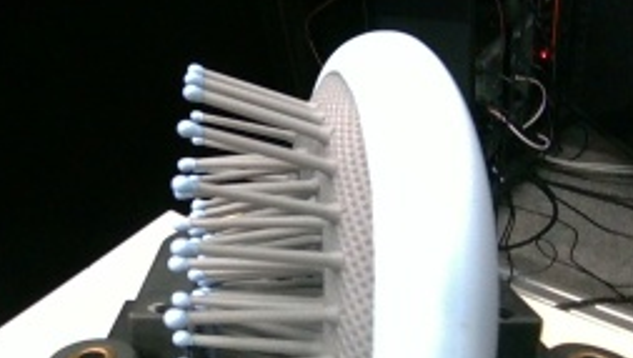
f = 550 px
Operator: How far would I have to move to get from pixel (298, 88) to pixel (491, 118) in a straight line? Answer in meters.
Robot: 0.517 m
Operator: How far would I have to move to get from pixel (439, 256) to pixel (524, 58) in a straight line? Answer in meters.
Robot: 1.691 m
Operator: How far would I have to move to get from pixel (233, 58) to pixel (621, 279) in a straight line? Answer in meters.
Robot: 1.066 m
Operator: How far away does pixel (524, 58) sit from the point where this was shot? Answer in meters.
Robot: 1.622 m
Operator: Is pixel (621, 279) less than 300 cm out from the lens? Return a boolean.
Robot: True
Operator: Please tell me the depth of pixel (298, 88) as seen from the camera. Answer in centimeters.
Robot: 141.7 cm
